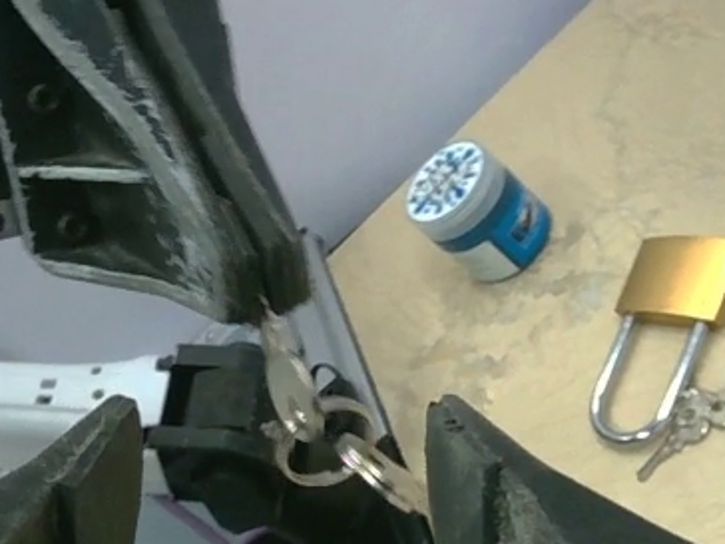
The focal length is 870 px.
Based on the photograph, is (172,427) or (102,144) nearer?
(102,144)

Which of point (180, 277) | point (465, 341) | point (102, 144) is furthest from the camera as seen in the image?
point (465, 341)

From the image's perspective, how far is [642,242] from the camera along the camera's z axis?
0.503m

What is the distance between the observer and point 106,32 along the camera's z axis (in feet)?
0.553

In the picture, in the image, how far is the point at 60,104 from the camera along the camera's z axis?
0.636 ft

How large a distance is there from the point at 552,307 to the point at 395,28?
0.910ft

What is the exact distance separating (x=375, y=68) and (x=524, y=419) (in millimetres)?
329

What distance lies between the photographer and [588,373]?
47.7 cm

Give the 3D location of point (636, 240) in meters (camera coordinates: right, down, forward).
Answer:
(0.154, -0.017, 0.507)

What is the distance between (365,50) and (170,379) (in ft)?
1.118

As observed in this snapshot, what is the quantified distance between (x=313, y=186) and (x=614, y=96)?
26.1 centimetres

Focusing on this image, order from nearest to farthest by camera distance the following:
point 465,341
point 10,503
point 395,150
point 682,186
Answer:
point 10,503 → point 682,186 → point 465,341 → point 395,150

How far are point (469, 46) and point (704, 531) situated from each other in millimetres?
436

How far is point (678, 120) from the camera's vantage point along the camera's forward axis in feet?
1.759

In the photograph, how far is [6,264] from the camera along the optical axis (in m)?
0.714

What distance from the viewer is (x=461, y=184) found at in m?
0.530

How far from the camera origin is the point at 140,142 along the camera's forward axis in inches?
6.23

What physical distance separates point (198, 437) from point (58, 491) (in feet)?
1.144

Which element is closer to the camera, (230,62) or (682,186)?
(230,62)

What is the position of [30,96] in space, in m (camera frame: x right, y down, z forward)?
(-0.074, -0.039, 0.190)

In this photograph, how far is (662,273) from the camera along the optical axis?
1.511ft

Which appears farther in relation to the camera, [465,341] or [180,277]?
[465,341]

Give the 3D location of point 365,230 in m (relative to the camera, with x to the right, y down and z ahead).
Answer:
(0.000, -0.033, 0.711)
